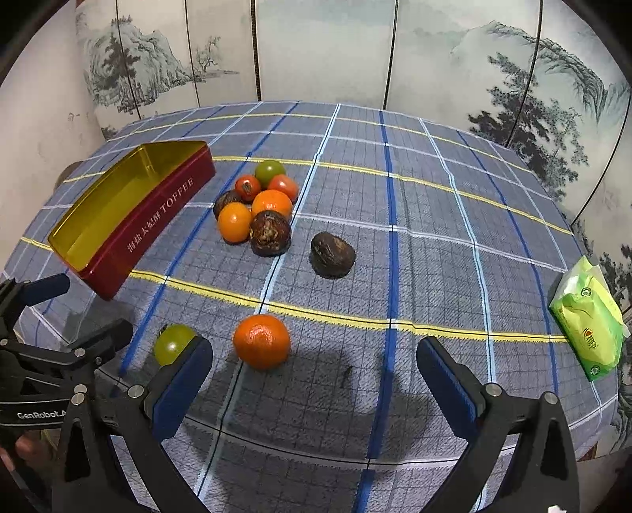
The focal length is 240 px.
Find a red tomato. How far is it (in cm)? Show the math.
Location: (281, 182)
Endpoints: (271, 179), (298, 194)
Span in pixels = sqrt((298 - 271)^2 + (194 - 179)^2) = 31 px
True span ≈ 3.3 cm
Distance from the camera = focal length * true span / span in pixels = 240 * 3.3 / 31 = 25.5 cm
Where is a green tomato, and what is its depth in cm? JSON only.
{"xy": [174, 337], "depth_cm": 14.1}
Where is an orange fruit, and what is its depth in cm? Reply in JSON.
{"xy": [260, 339], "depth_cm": 14.8}
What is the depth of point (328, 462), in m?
0.123
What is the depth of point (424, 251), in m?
0.229
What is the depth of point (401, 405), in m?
0.145
